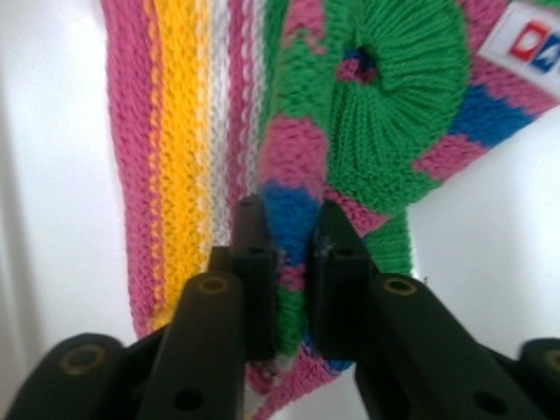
How far into the scene is the knitted cloth at [366, 112], counting from the camera?
(a) 0.054 meters (b) 0.097 meters (c) 0.173 meters
(b) 0.097 meters
Camera distance of the small white label at [546, 48]?
(a) 0.064 meters (b) 0.108 meters
(b) 0.108 meters
nearer the camera? the surface at [200, 174] or the surface at [497, 314]
(a) the surface at [200, 174] (b) the surface at [497, 314]
(a) the surface at [200, 174]
Which is closest to the camera between the surface at [398, 314] and the surface at [426, 147]?
(a) the surface at [398, 314] (b) the surface at [426, 147]
(a) the surface at [398, 314]
0.3 meters — is the surface at [429, 270] closer than that to the camera?
(a) Yes (b) No
(a) Yes
Give me the depth of the surface at [371, 300].
(a) 0.071 meters (b) 0.103 meters
(a) 0.071 meters
